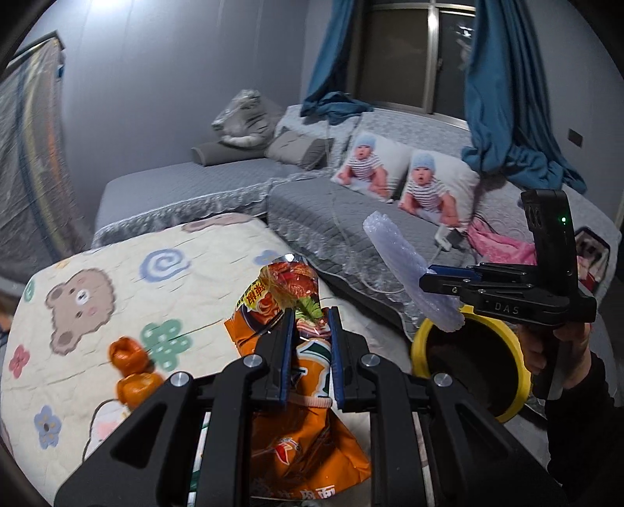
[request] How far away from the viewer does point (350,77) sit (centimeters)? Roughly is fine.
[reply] 171 centimeters
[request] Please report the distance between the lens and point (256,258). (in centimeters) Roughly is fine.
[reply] 46 centimeters
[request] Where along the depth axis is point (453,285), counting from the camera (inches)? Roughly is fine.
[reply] 7 inches
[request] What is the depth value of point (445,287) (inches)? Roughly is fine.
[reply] 8 inches
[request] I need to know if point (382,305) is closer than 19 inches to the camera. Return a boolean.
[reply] false
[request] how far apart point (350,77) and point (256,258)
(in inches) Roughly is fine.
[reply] 81 inches
